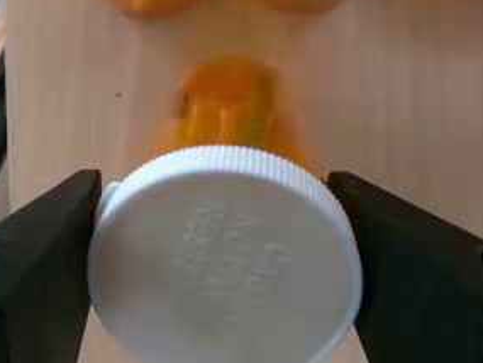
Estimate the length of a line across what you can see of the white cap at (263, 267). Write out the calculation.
True size ≈ 4.2 cm
Edges: (88, 267), (360, 267)
Size in the image = 360 − 88 = 272 px
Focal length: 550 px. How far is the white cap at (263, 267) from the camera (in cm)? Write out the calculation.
Depth = focal length × true size ÷ size in the image = 550 × 4.2 ÷ 272 = 8.5 cm
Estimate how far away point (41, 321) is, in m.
0.070
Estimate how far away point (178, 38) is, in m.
0.159
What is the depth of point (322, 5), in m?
0.146
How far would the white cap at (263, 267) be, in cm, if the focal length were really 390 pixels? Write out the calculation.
Depth = focal length × true size ÷ size in the image = 390 × 4.2 ÷ 272 = 6.0 cm
